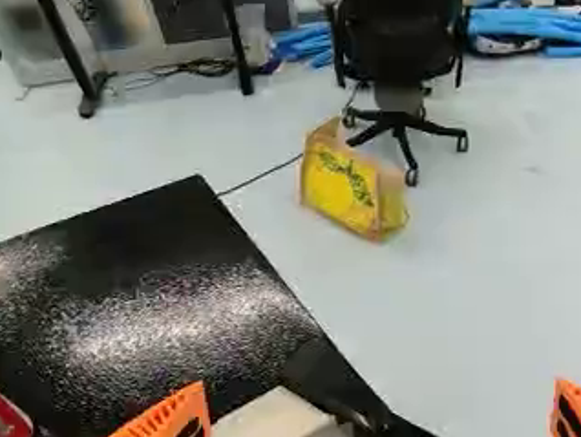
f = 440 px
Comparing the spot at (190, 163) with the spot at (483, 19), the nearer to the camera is the spot at (190, 163).
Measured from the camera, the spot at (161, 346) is 0.40m away.
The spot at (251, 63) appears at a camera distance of 2.89m.
